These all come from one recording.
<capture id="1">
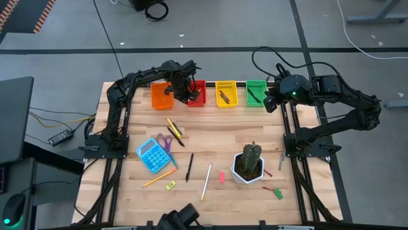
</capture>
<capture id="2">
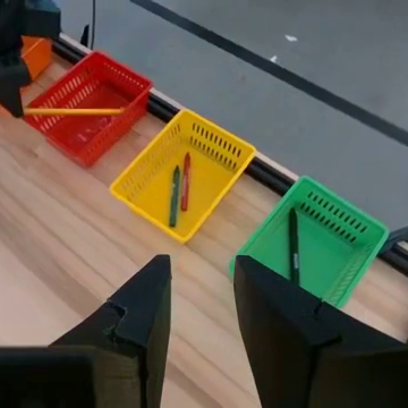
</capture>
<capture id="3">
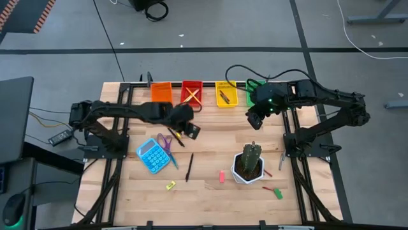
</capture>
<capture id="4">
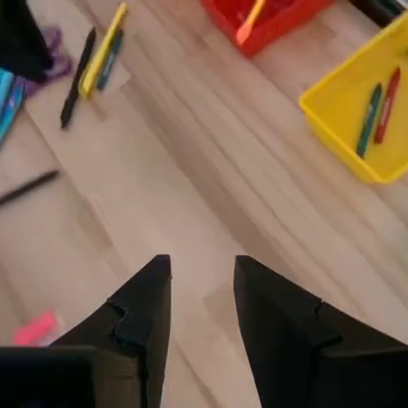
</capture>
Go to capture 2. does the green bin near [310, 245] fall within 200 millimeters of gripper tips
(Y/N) N
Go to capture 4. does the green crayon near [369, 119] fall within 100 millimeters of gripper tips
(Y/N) N
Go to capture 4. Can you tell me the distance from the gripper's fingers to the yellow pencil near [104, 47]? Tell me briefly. About 434 millimeters.
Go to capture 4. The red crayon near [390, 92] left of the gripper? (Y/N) N
